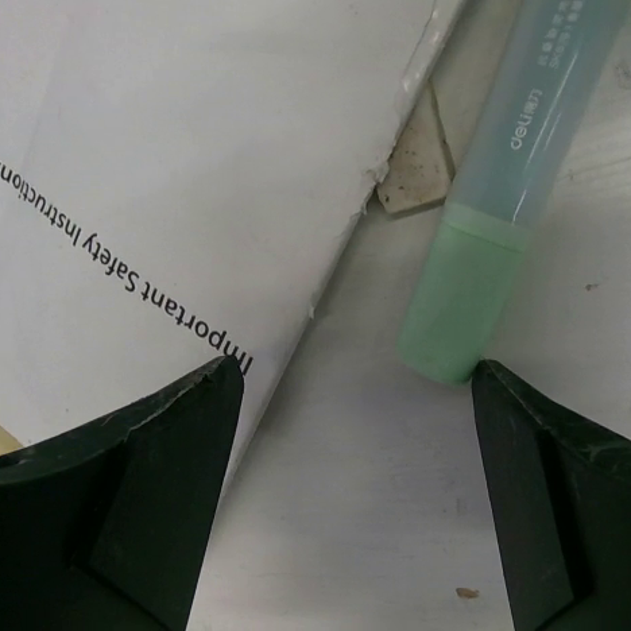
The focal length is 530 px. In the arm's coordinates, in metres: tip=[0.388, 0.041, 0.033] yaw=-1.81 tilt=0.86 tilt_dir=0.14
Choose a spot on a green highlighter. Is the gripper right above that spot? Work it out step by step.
Green highlighter: pixel (472, 287)
Where the gripper would land: (378, 361)
Offset right in the image ≈ 0.033 m
Offset up in the image ≈ 0.025 m
Image right, in the arm's axes = (cos(yaw), sin(yaw)) = (cos(-1.81), sin(-1.81)) = (-0.237, -0.972)
Image up, in the arm's axes = (-sin(yaw), cos(yaw)) = (0.972, -0.237)
Move = offset right * image right + offset up * image up = 0.033 * (-0.237, -0.972) + 0.025 * (0.972, -0.237) = (0.016, -0.038) m
Goal = tip + move = (0.388, 0.041) + (0.016, -0.038) = (0.404, 0.003) m
Length of the move = sqrt(0.016^2 + (-0.038)^2) = 0.041 m
Lined up (within 0.02 m)? 0.041 >= 0.02, so no
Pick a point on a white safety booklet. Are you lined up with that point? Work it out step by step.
White safety booklet: pixel (154, 186)
Where the gripper would land: (378, 361)
Offset right in the image ≈ -0.081 m
Offset up in the image ≈ 0.057 m
Image right, in the arm's axes = (cos(yaw), sin(yaw)) = (cos(-1.81), sin(-1.81)) = (-0.237, -0.972)
Image up, in the arm's axes = (-sin(yaw), cos(yaw)) = (0.972, -0.237)
Move = offset right * image right + offset up * image up = -0.081 * (-0.237, -0.972) + 0.057 * (0.972, -0.237) = (0.075, 0.065) m
Goal = tip + move = (0.388, 0.041) + (0.075, 0.065) = (0.463, 0.106) m
Length of the move = sqrt(0.075^2 + 0.065^2) = 0.099 m
Lined up (within 0.02 m)? 0.099 >= 0.02, so no
